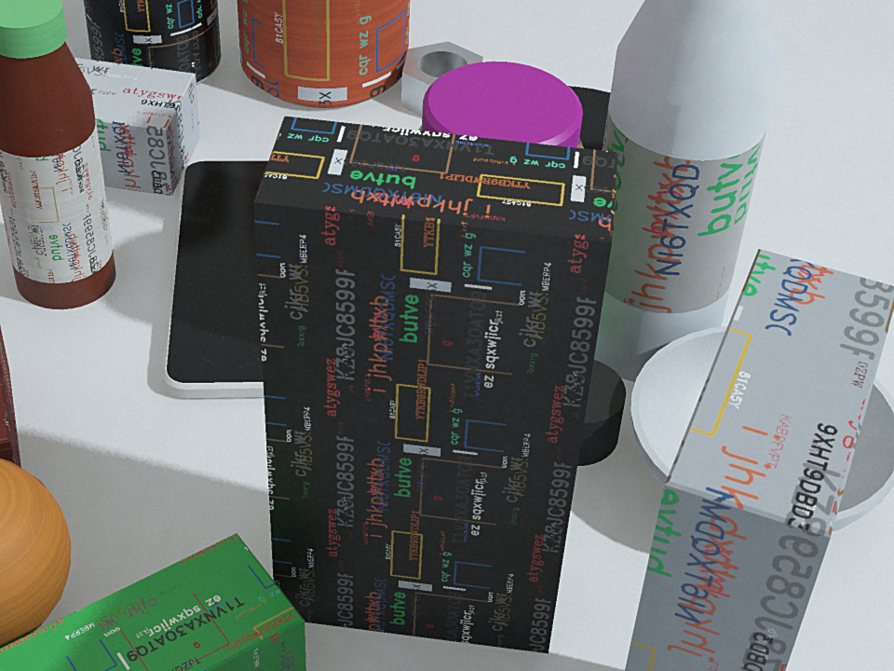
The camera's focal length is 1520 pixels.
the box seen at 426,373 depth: 44.5 centimeters
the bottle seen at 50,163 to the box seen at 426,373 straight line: 22.8 centimeters
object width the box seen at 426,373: 9.6 centimeters
